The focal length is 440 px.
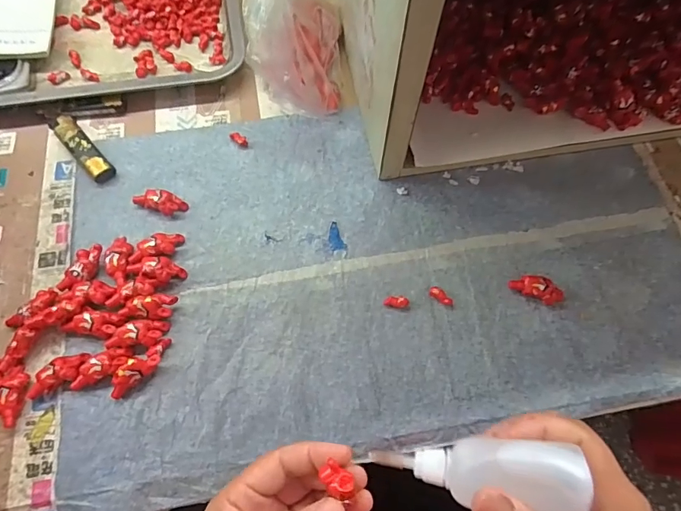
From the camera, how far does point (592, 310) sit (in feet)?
1.139

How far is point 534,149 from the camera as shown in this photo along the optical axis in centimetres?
39.2

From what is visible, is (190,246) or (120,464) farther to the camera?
(190,246)

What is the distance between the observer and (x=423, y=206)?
0.382 metres

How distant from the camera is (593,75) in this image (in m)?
0.406

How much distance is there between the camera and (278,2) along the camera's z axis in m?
0.325

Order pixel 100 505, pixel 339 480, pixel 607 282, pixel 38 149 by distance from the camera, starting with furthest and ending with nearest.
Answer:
1. pixel 38 149
2. pixel 607 282
3. pixel 100 505
4. pixel 339 480

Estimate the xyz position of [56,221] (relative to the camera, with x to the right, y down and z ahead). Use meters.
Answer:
(-0.235, -0.028, 0.368)

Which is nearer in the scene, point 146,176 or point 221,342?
point 221,342

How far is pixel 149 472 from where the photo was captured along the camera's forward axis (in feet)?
0.966

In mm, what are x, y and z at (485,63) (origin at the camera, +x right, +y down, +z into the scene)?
(134, -178, 408)

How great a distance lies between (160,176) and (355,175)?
0.559 ft

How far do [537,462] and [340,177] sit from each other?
264 mm

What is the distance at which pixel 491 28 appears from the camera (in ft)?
1.369

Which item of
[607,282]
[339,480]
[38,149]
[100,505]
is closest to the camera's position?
[339,480]

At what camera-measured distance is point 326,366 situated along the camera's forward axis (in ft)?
1.070

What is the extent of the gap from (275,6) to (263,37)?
23 millimetres

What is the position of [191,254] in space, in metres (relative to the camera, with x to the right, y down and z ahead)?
(-0.120, -0.001, 0.358)

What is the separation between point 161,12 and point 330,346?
377 mm

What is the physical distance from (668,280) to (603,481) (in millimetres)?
219

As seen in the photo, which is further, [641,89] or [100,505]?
[641,89]

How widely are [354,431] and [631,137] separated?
355mm

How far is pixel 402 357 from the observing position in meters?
0.329
